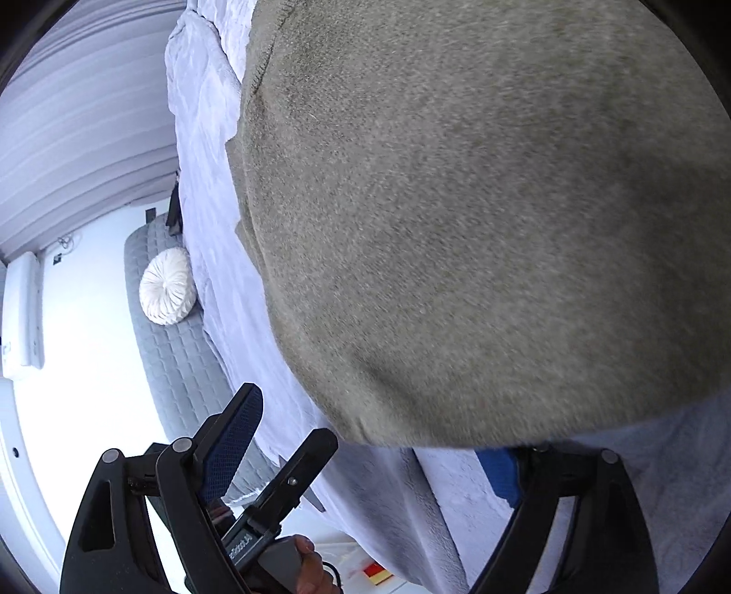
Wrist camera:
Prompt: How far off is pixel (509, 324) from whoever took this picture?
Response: 7 centimetres.

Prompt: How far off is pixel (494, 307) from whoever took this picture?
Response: 7 centimetres.

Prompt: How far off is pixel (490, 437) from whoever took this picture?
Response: 8 centimetres.

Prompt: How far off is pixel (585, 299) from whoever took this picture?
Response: 5 centimetres.

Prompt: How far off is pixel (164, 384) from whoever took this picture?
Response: 110 centimetres.

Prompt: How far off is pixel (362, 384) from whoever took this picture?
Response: 14 centimetres.

